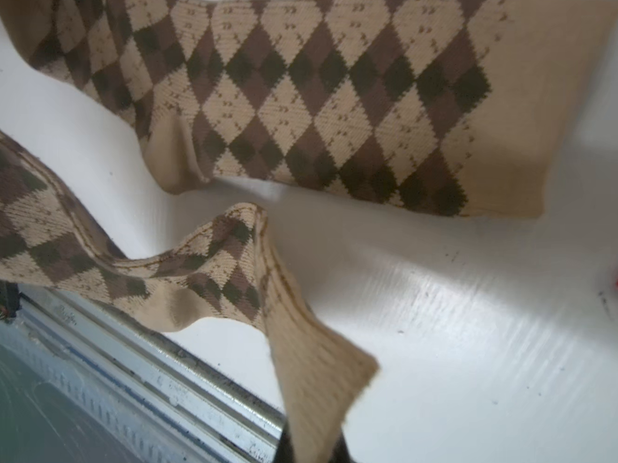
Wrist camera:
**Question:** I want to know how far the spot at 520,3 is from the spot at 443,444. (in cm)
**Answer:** 18.2

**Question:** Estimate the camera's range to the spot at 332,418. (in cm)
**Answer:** 7.0

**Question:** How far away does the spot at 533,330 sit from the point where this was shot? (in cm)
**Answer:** 13.4

